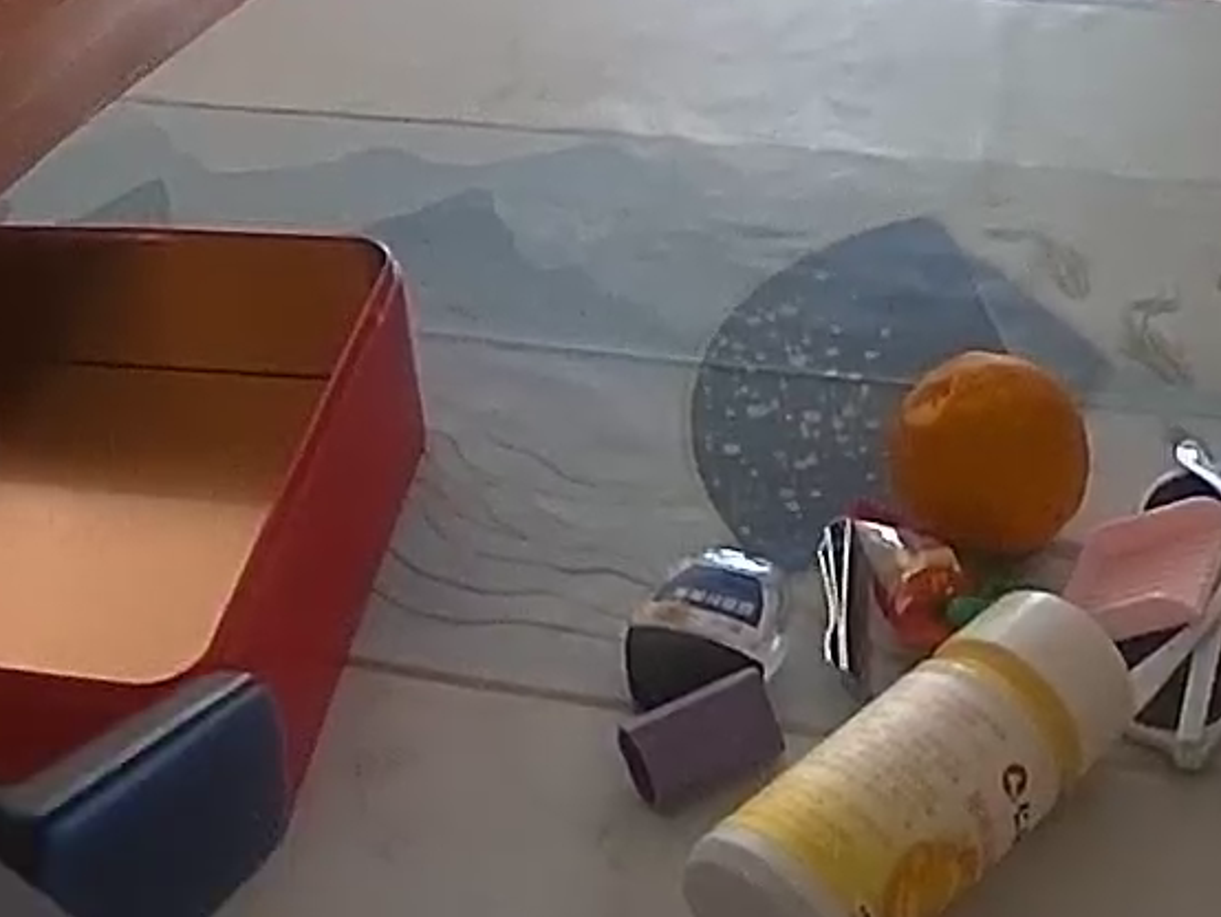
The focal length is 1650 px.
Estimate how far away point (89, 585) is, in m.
0.427
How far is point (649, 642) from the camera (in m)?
0.401
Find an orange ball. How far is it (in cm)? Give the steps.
Position in the image: (984, 461)
Edge pixels: (896, 421), (1088, 485)
Size in pixels = √((1088 − 896)² + (485 − 421)²) = 202 px
Real size ≈ 5.3 cm
Depth = focal length × real size ÷ size in pixels = 1650 × 5.3 ÷ 202 = 43.3 cm
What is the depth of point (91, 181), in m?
0.617
